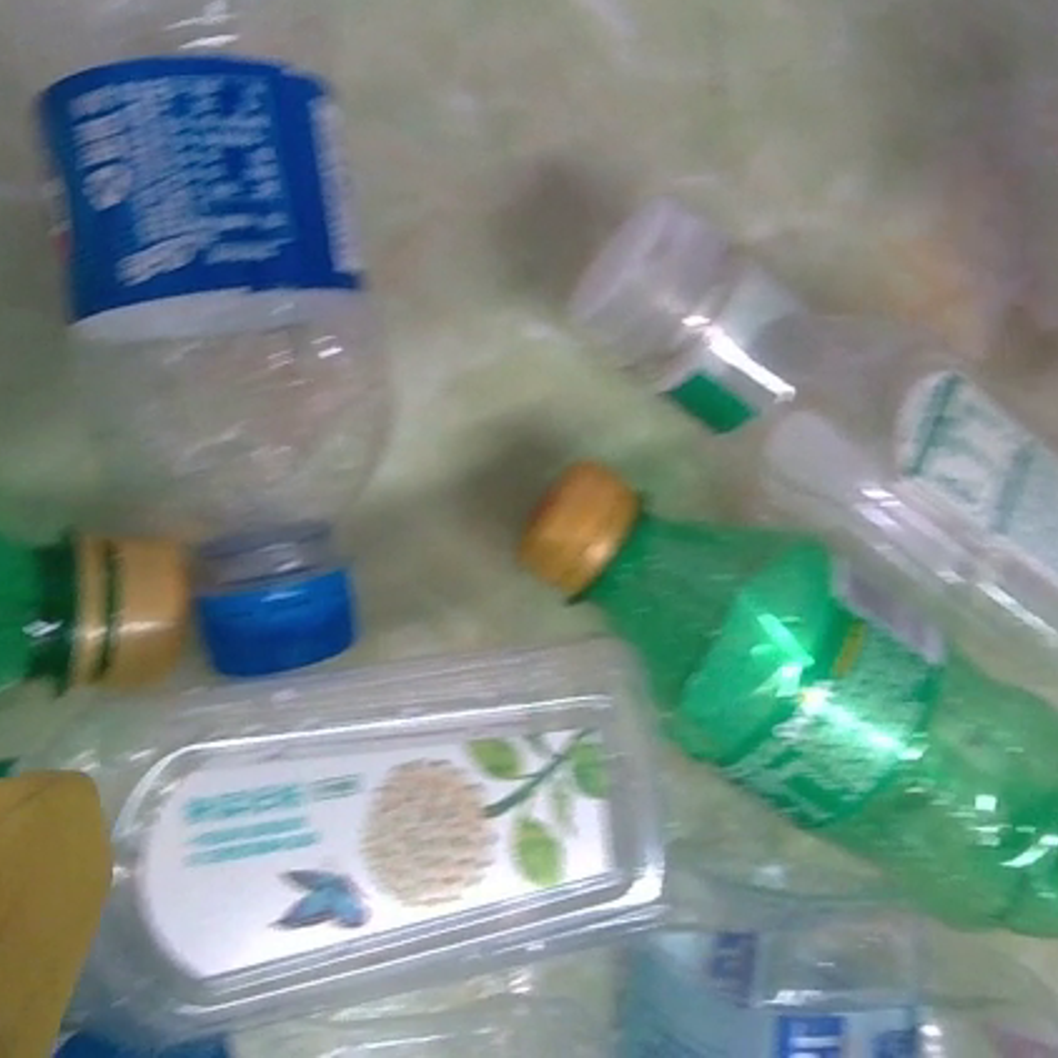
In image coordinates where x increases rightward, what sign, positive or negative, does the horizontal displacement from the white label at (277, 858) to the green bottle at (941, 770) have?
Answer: positive
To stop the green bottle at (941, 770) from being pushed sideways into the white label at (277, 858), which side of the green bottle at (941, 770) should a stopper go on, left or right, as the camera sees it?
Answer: left
